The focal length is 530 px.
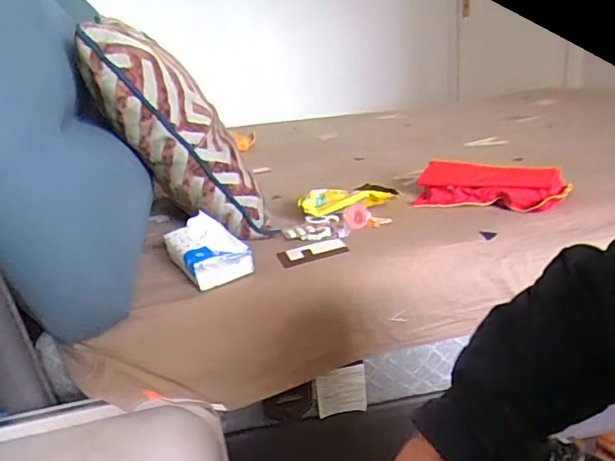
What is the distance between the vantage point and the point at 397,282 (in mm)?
817

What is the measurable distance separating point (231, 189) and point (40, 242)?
0.307 m

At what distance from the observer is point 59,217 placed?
2.710ft

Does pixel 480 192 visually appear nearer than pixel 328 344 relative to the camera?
No

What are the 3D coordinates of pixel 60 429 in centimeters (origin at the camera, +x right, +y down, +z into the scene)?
(-30.3, 24.4, 65.6)

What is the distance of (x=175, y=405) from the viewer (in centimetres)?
67.6

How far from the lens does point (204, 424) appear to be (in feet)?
2.234

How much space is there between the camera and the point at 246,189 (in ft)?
3.047

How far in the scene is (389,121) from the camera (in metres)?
1.945

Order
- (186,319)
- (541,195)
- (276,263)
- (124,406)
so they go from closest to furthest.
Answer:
(124,406), (186,319), (276,263), (541,195)

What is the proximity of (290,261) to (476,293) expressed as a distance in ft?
0.979

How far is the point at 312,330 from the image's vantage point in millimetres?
791

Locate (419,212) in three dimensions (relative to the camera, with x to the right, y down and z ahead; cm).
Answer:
(20.8, -3.3, 99.3)

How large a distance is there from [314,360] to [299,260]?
0.512 feet

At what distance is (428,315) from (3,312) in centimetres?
58.9

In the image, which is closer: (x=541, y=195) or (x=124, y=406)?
(x=124, y=406)

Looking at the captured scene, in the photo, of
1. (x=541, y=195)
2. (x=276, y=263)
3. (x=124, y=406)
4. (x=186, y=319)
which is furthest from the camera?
(x=541, y=195)

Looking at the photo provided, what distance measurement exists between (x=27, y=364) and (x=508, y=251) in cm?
71.5

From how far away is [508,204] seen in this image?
38.64 inches

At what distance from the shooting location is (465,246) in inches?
33.88

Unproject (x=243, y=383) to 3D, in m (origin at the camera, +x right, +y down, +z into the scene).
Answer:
(-0.090, 0.217, 0.758)

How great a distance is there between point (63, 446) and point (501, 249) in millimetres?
683

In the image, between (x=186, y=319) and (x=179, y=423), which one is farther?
(x=186, y=319)
